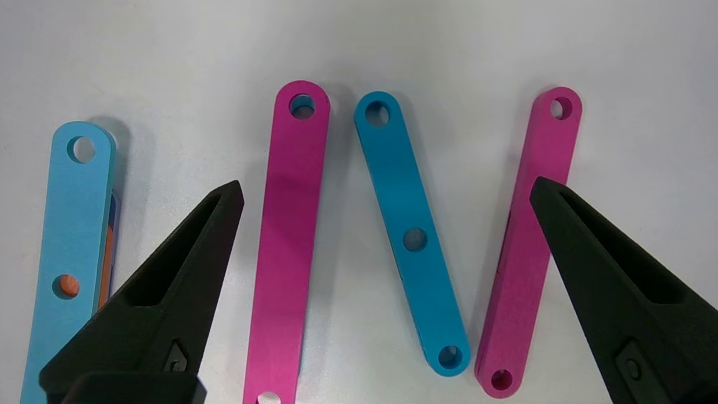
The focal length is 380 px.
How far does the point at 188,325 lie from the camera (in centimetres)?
8.5

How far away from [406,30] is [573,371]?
159mm

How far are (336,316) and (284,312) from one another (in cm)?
2.3

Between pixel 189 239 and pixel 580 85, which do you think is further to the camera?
pixel 580 85

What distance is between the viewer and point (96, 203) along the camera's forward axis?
132 mm

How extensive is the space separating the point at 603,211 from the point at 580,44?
70 mm

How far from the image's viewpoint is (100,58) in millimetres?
141

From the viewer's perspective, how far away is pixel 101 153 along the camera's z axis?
13.1 centimetres

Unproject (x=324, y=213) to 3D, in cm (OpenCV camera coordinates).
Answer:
(-1.4, 0.5, 15.0)

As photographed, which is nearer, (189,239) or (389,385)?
(189,239)

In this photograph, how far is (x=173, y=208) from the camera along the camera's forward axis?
14.6 centimetres

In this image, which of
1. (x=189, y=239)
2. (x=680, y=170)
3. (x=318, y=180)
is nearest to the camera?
(x=189, y=239)

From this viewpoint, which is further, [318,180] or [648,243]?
[648,243]

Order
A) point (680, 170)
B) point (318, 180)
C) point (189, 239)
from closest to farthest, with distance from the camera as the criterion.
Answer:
point (189, 239) < point (318, 180) < point (680, 170)

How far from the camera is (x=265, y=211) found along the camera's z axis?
13.6cm

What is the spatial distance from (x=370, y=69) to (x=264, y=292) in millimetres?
95

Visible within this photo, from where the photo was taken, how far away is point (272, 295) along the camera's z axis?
0.139m

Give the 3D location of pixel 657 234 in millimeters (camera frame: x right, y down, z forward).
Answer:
(128, 14, 160)

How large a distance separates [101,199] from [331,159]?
0.275 feet

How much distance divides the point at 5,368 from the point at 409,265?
0.535ft

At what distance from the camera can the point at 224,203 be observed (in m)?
0.110

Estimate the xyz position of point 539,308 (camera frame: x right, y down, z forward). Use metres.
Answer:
(0.076, 0.045, 0.158)

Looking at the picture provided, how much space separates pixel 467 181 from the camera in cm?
15.3
